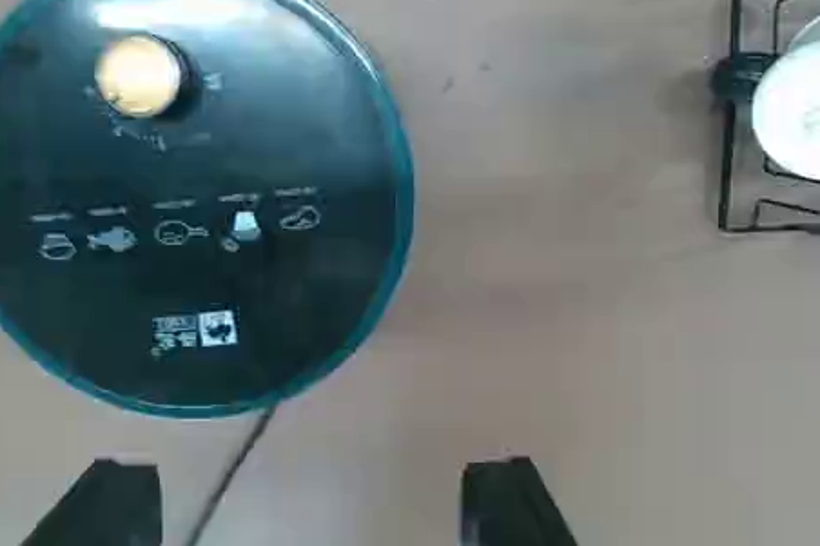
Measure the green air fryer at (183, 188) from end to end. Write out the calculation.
Physical size ≈ 20.9 cm
Endpoints: (6, 19), (354, 350)
Apparent size = √((354 − 6)² + (350 − 19)²) = 480 px
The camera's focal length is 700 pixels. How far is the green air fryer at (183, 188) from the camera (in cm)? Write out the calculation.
Depth = focal length × physical size / apparent size = 700 × 20.9 / 480 = 30.5 cm
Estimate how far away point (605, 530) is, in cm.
63.6
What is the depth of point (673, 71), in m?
0.541
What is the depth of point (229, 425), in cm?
61.9
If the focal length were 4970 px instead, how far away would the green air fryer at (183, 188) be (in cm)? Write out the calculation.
Depth = focal length × physical size / apparent size = 4970 × 20.9 / 480 = 216.4 cm
